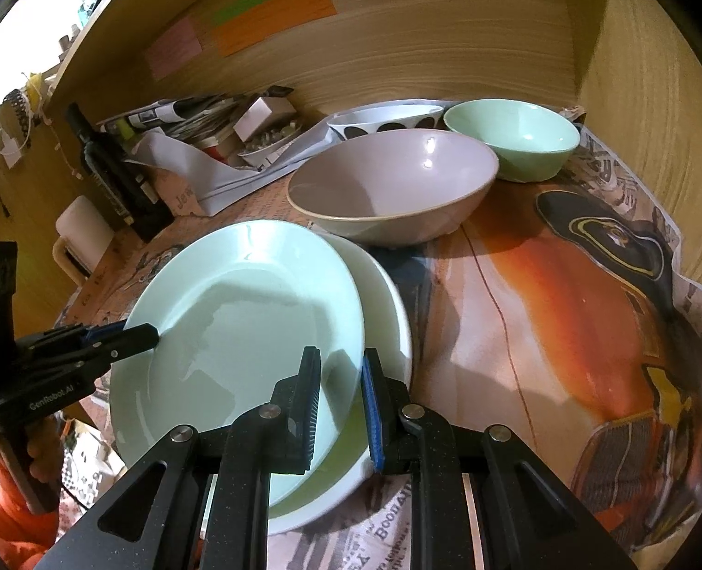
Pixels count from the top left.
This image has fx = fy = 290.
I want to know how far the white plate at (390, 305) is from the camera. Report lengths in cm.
13.7 centimeters
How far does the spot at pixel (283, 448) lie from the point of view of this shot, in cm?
6.6 centimeters
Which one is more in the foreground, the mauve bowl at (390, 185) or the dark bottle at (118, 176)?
The mauve bowl
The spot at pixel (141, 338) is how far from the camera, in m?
0.156 meters
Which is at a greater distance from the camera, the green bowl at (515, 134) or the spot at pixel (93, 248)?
The spot at pixel (93, 248)
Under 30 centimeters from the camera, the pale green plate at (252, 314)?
Yes
